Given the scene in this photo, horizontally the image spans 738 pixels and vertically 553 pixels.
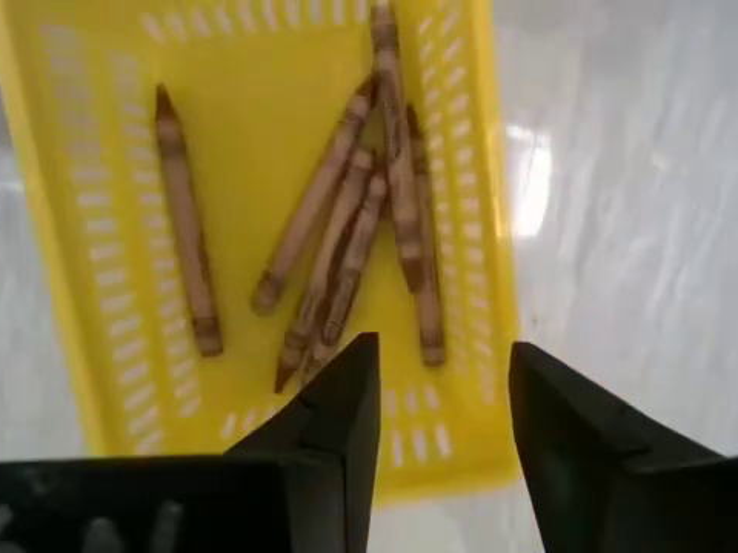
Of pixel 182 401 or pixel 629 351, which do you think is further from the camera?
pixel 629 351

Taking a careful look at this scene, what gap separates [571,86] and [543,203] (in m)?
0.04

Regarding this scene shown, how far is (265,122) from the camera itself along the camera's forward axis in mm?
171

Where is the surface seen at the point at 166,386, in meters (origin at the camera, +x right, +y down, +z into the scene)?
(-0.061, 0.034, 0.155)

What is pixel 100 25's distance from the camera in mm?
146

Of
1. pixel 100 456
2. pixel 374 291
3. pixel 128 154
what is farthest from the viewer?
pixel 374 291

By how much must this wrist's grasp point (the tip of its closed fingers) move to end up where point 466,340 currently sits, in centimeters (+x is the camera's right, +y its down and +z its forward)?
(1.3, 0.1, 4.9)

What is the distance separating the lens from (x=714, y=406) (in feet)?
0.63

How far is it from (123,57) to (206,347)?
9.5 cm

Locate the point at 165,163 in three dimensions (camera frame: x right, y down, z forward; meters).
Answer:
(-0.065, -0.036, 0.164)

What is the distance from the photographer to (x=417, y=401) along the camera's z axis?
17.0 centimetres

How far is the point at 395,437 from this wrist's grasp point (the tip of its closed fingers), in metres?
0.06

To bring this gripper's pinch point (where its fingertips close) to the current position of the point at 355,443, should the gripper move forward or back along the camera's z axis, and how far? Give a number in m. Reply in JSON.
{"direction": "back", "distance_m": 0.038}

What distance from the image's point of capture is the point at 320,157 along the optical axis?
17.2 cm

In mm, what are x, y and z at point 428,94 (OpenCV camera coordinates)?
(19, -59, 160)

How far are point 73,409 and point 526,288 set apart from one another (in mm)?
172

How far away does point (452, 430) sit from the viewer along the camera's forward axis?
5.98 inches

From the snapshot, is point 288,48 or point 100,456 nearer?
point 100,456

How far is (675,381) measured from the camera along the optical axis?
0.625ft

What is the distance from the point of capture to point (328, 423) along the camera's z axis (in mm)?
67

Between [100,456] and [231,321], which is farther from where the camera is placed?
[231,321]

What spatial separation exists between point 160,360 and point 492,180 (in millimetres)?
111

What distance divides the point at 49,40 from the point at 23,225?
7.6cm

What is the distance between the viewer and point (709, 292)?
188 mm

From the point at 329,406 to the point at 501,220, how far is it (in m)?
0.07

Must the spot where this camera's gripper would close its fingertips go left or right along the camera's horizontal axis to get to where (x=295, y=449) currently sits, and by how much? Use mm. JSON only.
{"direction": "left", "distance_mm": 27}

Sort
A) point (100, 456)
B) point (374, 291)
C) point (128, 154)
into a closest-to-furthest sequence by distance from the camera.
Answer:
point (100, 456) < point (128, 154) < point (374, 291)
